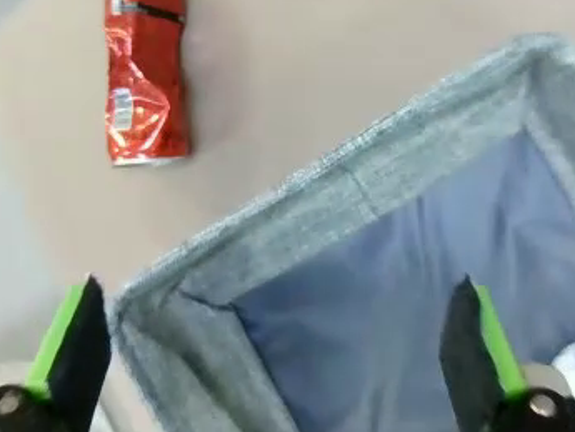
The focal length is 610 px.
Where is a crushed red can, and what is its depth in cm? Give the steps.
Position in the image: (147, 129)
Endpoints: (109, 67), (181, 66)
Size in the image = sqrt((181 - 109)**2 + (67 - 66)**2) = 72 px
Physical size ~ 4.7 cm
Depth = focal length * physical size / size in the image = 610 * 4.7 / 72 = 39.8 cm
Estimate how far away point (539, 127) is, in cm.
29.9
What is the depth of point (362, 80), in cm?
35.6
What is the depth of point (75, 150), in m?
0.454
